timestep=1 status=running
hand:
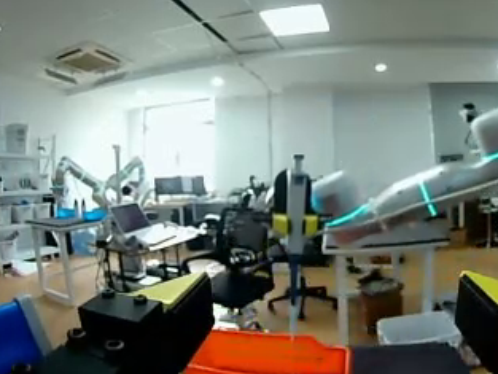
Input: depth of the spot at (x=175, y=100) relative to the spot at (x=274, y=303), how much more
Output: ~2.98 m
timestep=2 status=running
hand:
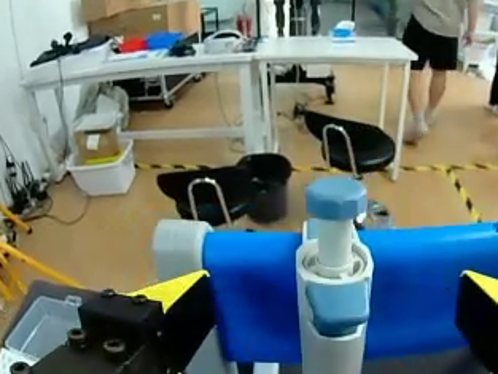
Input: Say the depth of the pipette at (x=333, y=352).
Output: ~0.11 m
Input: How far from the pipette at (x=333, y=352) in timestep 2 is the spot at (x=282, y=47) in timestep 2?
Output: ~1.74 m
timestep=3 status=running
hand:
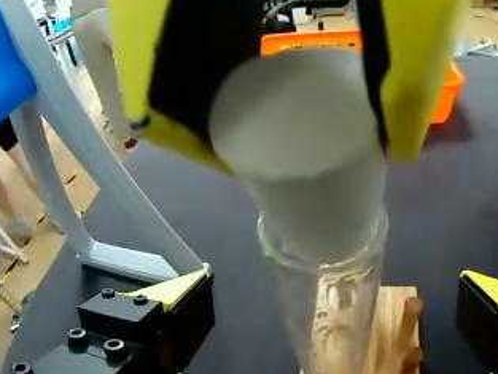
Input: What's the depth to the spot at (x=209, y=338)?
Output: ~0.26 m
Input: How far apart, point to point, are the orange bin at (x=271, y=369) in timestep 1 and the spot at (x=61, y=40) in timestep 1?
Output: ~3.78 m
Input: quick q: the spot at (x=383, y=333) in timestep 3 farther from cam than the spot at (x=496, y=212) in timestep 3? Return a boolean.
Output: False
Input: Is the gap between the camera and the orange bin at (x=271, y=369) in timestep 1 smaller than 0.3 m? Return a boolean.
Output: False
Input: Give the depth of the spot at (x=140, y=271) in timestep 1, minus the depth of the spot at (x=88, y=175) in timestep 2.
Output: 0.97 m
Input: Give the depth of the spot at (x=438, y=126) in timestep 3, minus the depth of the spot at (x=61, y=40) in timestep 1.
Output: -2.69 m
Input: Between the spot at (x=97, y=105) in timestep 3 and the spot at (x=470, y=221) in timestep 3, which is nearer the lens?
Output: The spot at (x=470, y=221) in timestep 3
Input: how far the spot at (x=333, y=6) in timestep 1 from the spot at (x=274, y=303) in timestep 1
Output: ~2.72 m
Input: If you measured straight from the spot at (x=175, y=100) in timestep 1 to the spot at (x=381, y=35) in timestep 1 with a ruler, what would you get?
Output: ~3.76 m
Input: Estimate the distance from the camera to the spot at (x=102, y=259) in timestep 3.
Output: ~0.33 m
